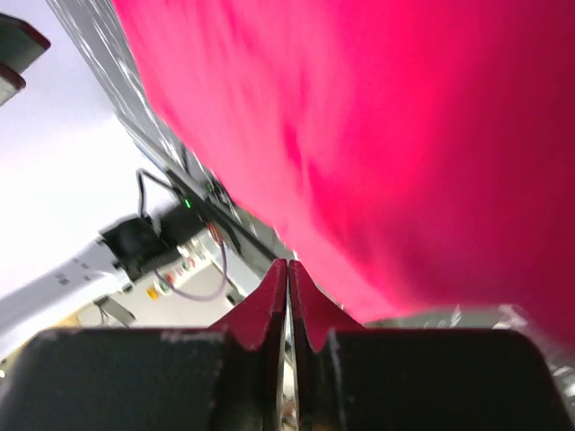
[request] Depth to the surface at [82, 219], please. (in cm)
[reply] 76.9 centimeters
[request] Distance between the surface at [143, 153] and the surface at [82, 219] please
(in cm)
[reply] 20.9 centimeters
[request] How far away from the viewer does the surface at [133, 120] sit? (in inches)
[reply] 22.6 inches
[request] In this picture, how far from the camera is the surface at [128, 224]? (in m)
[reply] 0.507 meters
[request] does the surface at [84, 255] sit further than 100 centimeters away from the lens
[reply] nope
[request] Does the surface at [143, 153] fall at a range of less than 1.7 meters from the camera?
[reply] yep
